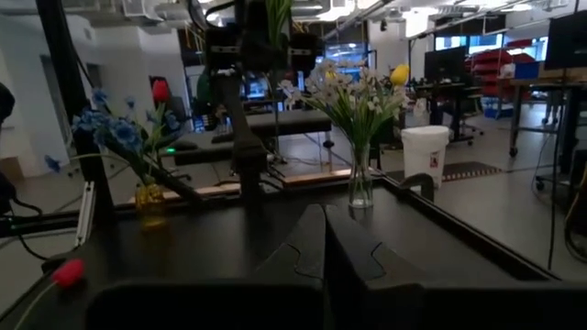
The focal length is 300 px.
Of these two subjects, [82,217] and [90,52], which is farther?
[90,52]

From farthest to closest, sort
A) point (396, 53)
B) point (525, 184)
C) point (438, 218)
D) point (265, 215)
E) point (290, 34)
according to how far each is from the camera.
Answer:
point (396, 53)
point (525, 184)
point (265, 215)
point (438, 218)
point (290, 34)

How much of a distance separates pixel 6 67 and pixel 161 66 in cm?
208.9

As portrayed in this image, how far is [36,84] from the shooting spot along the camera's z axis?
4630mm

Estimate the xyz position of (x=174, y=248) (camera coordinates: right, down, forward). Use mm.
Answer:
(-232, 160, 564)

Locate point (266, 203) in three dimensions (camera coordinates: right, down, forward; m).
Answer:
(-0.074, 0.098, 0.753)

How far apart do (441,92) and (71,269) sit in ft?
15.975

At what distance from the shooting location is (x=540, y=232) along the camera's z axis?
2046 millimetres

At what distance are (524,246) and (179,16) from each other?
18.192ft

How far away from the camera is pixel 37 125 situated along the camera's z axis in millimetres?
4554

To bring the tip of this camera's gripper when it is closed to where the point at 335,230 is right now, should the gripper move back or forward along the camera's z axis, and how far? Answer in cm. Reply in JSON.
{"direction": "back", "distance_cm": 2.8}

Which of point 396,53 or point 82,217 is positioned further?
point 396,53

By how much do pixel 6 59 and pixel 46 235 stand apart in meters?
5.312

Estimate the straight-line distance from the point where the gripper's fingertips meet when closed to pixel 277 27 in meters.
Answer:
0.375

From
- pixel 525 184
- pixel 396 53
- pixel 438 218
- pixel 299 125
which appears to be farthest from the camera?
pixel 396 53

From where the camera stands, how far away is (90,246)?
0.599 metres

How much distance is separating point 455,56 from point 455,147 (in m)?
1.326

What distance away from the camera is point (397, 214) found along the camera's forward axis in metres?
0.639

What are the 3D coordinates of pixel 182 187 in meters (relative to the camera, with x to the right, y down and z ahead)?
(-0.279, 0.055, 0.732)

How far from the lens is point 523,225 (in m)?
2.158

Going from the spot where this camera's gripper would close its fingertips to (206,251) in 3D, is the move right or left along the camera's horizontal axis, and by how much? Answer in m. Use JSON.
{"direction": "left", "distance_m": 0.174}

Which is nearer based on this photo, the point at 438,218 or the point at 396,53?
the point at 438,218

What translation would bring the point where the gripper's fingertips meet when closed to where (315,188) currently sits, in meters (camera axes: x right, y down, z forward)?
(0.042, 0.045, 0.699)

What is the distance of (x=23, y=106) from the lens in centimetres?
439.1

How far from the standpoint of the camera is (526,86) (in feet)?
11.651

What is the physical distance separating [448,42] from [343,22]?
2031 mm

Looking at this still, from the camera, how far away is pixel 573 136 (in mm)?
2725
